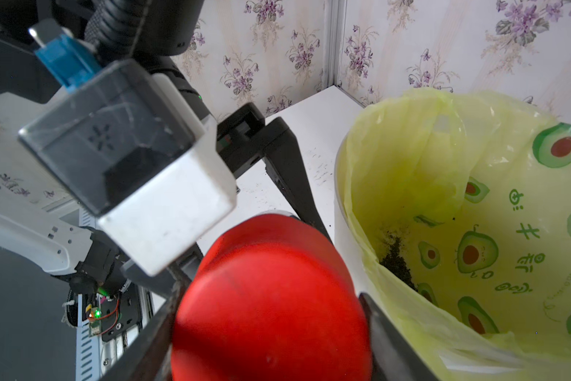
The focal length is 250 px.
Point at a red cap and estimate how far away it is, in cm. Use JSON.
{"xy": [270, 325], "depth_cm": 7.3}
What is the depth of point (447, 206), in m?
0.368
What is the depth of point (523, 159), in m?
0.287
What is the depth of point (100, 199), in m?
0.060
